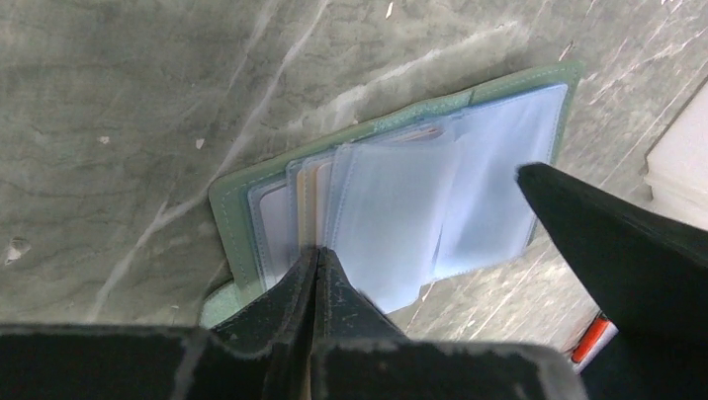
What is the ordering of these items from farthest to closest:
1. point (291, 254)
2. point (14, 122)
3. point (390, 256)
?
point (390, 256), point (291, 254), point (14, 122)

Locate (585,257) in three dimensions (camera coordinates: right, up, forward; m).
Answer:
(0.087, -0.022, 0.164)

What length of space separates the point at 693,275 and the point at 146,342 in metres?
0.158

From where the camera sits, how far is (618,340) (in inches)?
6.70

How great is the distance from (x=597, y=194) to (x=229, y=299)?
133 millimetres

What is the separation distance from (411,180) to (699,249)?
9.1cm

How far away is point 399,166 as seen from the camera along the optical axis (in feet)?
0.516

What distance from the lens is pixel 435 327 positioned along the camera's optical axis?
280 mm

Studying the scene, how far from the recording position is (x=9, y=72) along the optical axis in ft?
0.260

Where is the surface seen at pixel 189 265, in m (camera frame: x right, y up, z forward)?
(-0.051, -0.020, 0.130)

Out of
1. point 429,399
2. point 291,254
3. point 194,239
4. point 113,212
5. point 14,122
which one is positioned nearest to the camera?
point 429,399

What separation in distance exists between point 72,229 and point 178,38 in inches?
2.12

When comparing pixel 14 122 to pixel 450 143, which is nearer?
pixel 14 122

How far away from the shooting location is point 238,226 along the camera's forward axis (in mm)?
132

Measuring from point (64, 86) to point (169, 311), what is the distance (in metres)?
0.077

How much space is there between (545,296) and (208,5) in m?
0.399

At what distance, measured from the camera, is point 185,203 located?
118 millimetres

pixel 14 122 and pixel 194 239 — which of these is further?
pixel 194 239

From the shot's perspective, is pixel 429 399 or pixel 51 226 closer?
pixel 429 399

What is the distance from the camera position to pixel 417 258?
0.622 ft

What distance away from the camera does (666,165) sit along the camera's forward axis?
0.350 meters

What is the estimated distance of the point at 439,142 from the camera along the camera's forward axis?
164mm

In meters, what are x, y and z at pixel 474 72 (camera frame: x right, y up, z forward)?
(0.046, 0.049, 0.167)
